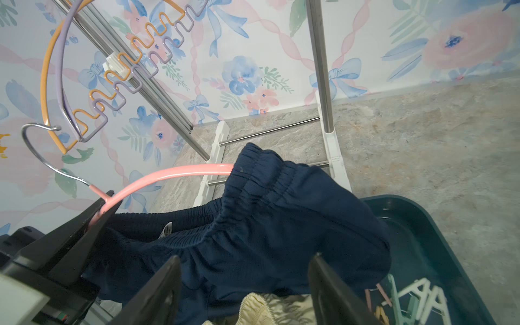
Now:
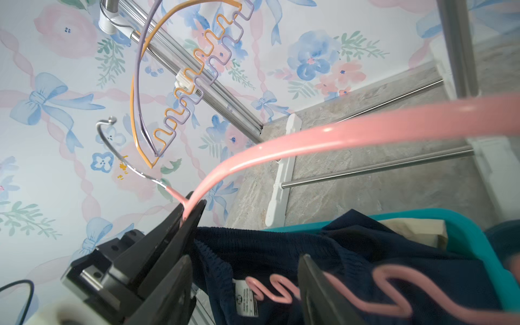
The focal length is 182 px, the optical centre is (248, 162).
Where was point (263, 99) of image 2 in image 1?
[195, 101]
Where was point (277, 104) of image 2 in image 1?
[209, 109]
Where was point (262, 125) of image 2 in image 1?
[192, 126]
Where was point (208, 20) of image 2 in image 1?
[146, 9]
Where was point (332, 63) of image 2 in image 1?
[256, 86]
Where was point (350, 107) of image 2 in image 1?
[267, 124]
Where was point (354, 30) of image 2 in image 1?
[273, 67]
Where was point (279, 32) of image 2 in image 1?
[217, 48]
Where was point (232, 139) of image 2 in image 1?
[159, 135]
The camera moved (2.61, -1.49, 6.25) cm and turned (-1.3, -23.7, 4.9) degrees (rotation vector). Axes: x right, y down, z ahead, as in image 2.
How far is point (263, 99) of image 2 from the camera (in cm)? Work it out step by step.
Match in image 1: (195, 101)
Lens distortion: small
Without the rotation = (195, 101) rotated by (1.3, 23.7, -4.9) degrees = (267, 100)
Shift in x = 267 - 263 = 4 px, too small to triangulate
Depth ≈ 77.9 cm
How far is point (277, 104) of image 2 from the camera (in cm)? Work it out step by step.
Match in image 1: (209, 109)
Lens distortion: small
Without the rotation = (209, 109) rotated by (1.3, 23.7, -4.9) degrees = (281, 105)
Shift in x = 281 - 277 = 4 px, too small to triangulate
Depth ≈ 76.8 cm
